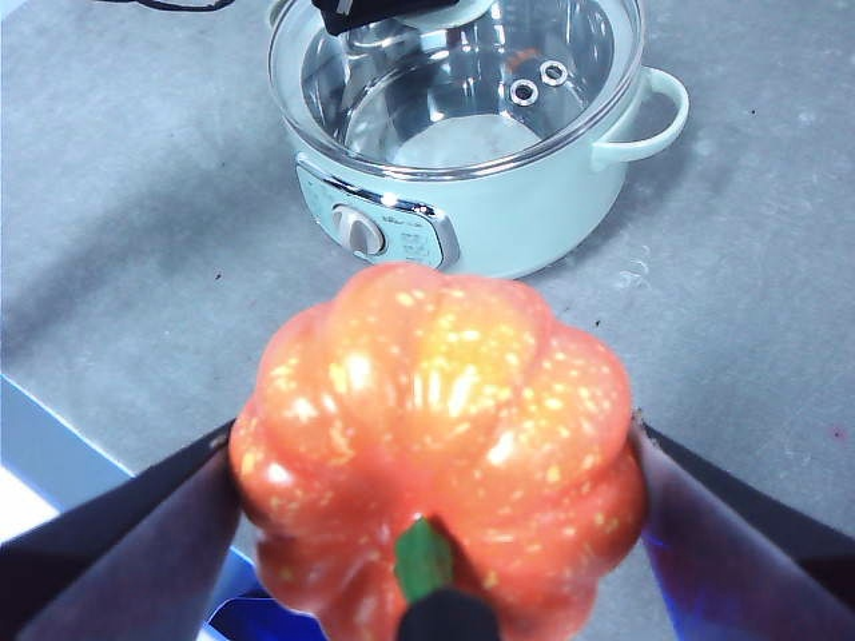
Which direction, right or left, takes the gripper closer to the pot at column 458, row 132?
Right

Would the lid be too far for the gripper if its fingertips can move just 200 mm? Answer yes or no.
Yes

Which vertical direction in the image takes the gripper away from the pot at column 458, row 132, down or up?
Down

